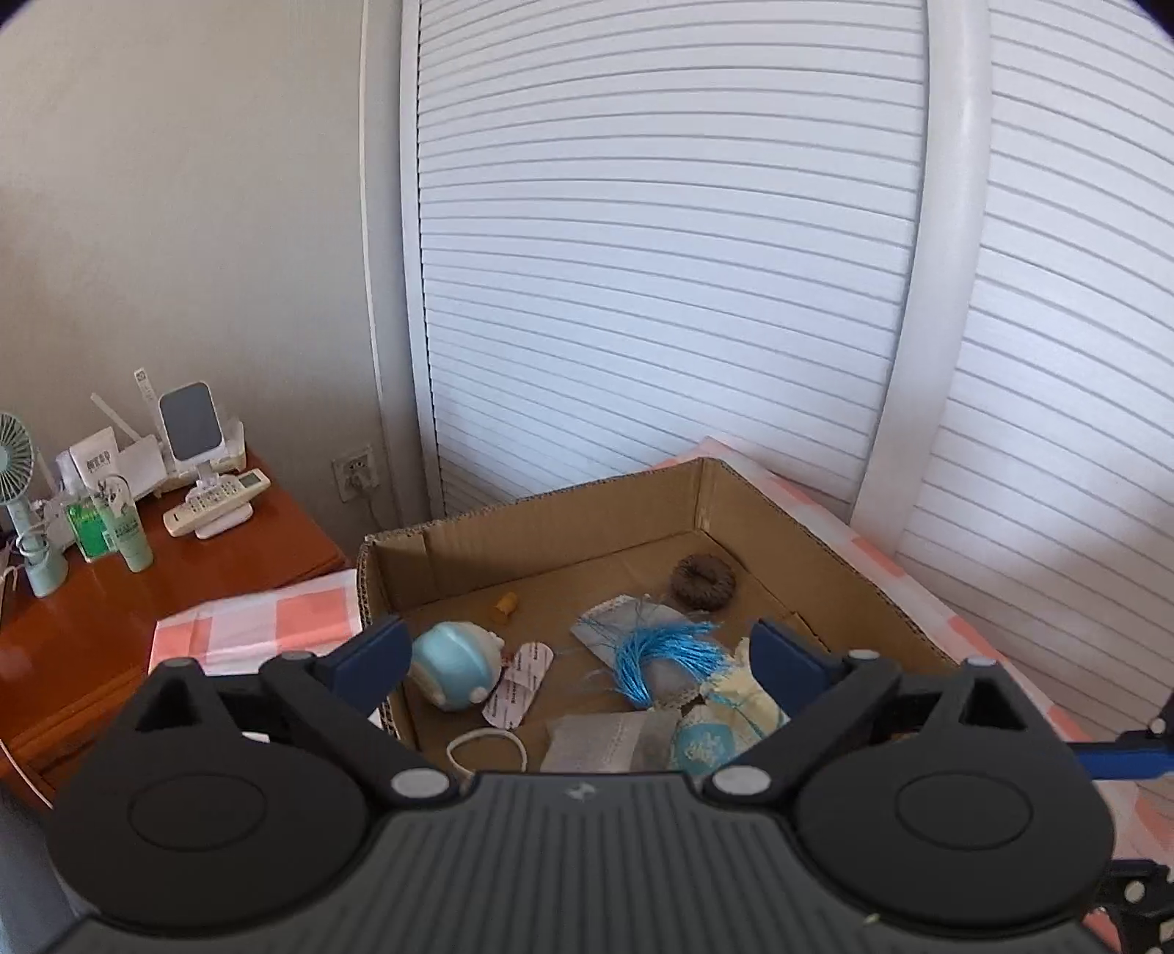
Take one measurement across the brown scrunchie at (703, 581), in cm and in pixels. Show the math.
Actual span ≈ 4.2 cm
Edges: (674, 568), (731, 596)
Span in the image = sqrt((731 - 674)^2 + (596 - 568)^2) = 64 px
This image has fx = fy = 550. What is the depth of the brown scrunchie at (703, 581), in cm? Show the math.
Depth = focal length * actual span / span in the image = 550 * 4.2 / 64 = 36.1 cm
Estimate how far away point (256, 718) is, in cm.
8.0
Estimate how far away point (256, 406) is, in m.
0.758
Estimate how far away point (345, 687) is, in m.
0.102
